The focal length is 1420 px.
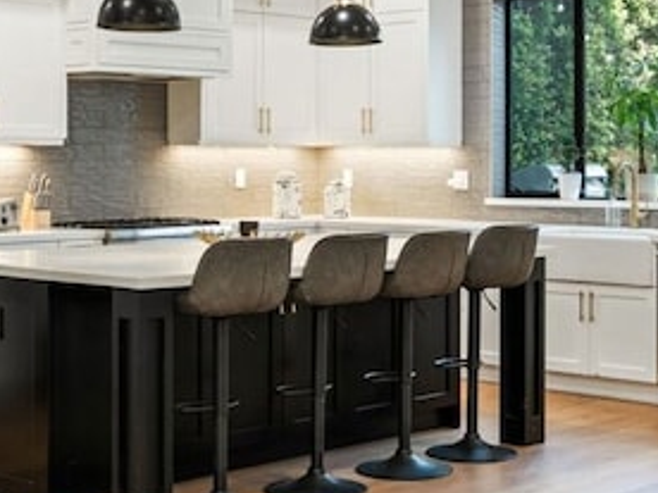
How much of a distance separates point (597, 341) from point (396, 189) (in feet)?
6.87

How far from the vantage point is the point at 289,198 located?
8.92 metres

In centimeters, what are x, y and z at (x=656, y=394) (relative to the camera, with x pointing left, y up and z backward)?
(-168, -76, -725)

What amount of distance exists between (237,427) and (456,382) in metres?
1.37

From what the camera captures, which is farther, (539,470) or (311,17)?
(311,17)

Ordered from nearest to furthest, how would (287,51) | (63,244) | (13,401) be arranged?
1. (13,401)
2. (63,244)
3. (287,51)

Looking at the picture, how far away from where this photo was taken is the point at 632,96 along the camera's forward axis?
7689mm

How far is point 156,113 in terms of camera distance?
849 cm

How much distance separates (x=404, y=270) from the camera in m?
5.46

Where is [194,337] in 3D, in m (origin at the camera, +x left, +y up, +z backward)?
(0.50, -0.34, -5.33)

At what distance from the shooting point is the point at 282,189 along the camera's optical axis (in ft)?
29.3

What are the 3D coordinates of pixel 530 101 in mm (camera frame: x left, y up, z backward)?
(-1217, 878, -8518)

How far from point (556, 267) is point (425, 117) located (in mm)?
1403

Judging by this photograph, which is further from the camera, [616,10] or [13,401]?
[616,10]

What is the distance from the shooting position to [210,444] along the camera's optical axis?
5487 millimetres

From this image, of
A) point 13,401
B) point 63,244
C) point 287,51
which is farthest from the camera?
point 287,51

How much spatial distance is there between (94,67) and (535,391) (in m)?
3.00

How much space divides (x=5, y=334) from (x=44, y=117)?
2.69 m

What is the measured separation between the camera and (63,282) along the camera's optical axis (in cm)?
485

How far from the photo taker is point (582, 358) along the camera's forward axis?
7.48m

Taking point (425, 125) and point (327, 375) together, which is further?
point (425, 125)

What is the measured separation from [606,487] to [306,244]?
167 cm
